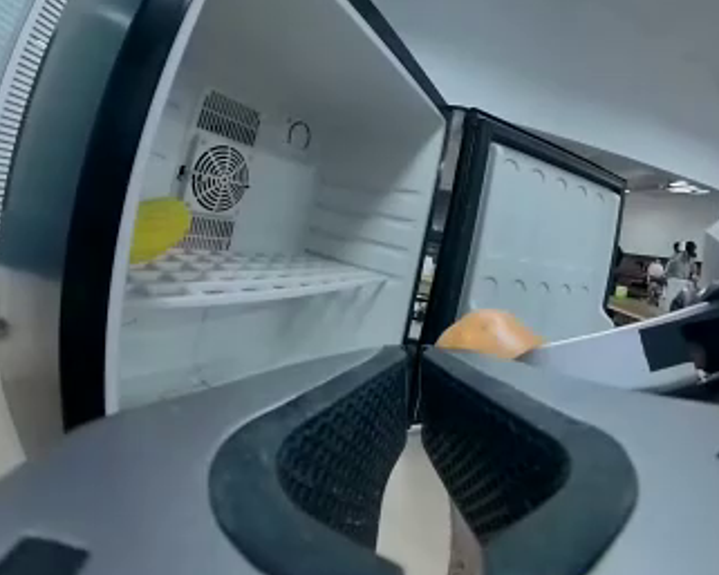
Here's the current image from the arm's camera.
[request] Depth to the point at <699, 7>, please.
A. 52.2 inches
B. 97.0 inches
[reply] A
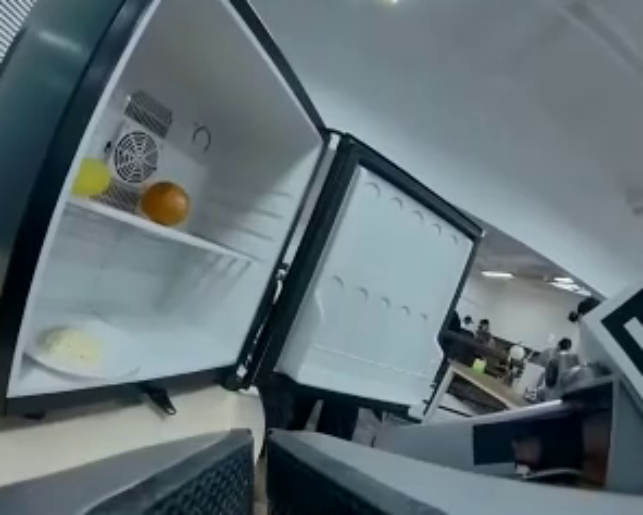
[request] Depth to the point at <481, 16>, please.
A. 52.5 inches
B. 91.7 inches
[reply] B
